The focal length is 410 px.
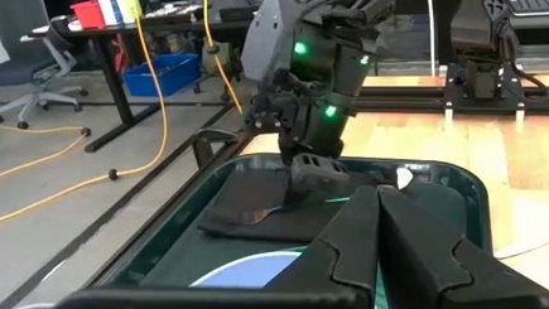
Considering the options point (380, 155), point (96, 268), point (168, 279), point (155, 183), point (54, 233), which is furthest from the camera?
point (155, 183)

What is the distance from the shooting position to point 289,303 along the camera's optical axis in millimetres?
36

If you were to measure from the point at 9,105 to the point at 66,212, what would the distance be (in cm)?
193.5

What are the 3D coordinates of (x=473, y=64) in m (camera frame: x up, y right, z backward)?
(0.144, 0.320, -0.613)

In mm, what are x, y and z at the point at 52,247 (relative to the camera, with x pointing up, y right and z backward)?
(-424, -1005, -2027)

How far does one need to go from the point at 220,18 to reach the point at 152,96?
1.598 m

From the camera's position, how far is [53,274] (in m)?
1.843

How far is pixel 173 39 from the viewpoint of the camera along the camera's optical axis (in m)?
3.688

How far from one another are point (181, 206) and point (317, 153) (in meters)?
0.184

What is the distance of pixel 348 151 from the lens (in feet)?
1.976

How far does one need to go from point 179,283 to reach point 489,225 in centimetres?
31.6

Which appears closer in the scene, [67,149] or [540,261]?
[540,261]

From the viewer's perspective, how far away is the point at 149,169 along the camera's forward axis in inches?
98.73

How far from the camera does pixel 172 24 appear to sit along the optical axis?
2.159 metres

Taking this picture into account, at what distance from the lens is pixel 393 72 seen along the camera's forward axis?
863mm

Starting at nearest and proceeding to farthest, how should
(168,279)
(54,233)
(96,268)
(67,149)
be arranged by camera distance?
1. (168,279)
2. (96,268)
3. (54,233)
4. (67,149)

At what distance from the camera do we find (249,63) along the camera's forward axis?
40.8 centimetres

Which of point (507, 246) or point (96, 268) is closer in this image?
point (507, 246)

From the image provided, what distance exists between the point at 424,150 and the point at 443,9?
19.15 inches

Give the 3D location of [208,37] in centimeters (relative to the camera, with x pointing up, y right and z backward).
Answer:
(58.8, -32.0, -206.8)

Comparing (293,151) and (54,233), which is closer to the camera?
(293,151)

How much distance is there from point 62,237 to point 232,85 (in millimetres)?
1816

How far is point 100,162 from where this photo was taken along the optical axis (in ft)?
8.894
